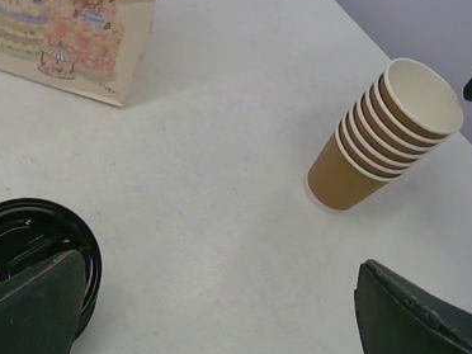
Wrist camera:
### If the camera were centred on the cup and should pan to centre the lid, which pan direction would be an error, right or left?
right

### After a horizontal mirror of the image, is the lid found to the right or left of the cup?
right

